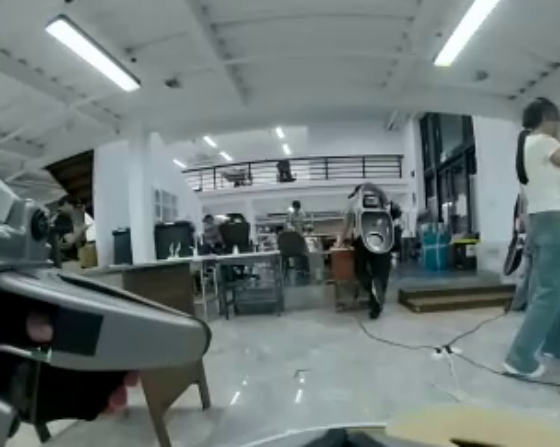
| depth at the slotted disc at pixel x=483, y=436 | 0.6 ft |
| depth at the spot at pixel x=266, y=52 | 10.2 ft |
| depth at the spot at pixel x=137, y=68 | 10.3 ft |
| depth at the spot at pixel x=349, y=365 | 5.4 ft |
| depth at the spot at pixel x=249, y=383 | 5.1 ft |
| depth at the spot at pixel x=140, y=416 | 4.1 ft |
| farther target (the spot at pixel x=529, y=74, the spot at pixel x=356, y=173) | the spot at pixel x=356, y=173 |
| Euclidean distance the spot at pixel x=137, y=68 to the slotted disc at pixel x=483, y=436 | 13.4 ft |
